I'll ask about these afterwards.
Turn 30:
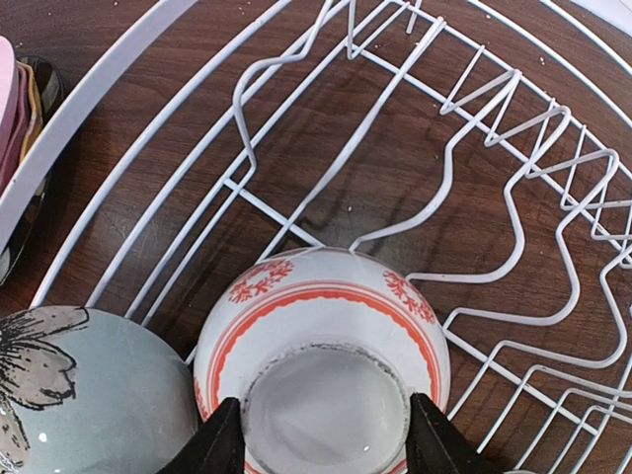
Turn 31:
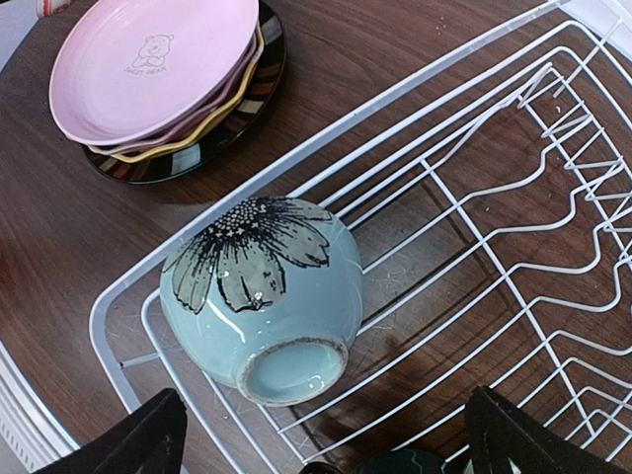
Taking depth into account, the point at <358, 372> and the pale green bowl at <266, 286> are 5 in apart.
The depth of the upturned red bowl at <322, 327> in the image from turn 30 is 4 in.
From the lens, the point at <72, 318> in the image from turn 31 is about 10 in away.
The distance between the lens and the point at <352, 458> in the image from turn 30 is 3 in.
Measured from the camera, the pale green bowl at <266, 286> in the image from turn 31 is 5 in away.
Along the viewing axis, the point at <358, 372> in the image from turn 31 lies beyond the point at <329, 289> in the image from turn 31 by 3 in.
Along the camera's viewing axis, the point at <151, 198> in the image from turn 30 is 7 in out.
